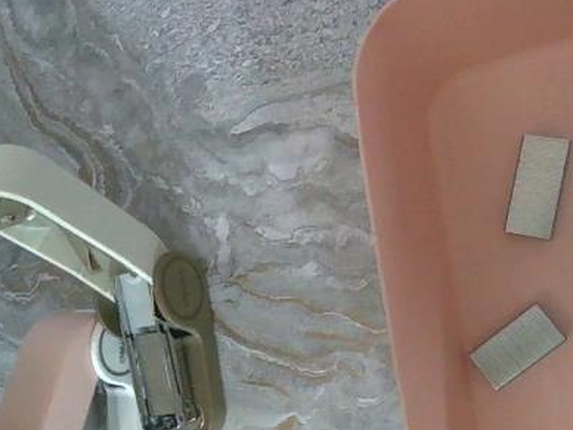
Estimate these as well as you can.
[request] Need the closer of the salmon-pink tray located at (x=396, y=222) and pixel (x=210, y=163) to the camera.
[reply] the salmon-pink tray located at (x=396, y=222)
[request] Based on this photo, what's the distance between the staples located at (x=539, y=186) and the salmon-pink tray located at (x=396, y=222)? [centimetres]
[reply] 4.4 centimeters
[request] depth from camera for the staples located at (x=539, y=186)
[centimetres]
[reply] 14.8 centimeters
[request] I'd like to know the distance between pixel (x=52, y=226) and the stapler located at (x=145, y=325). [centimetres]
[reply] 4.3 centimeters
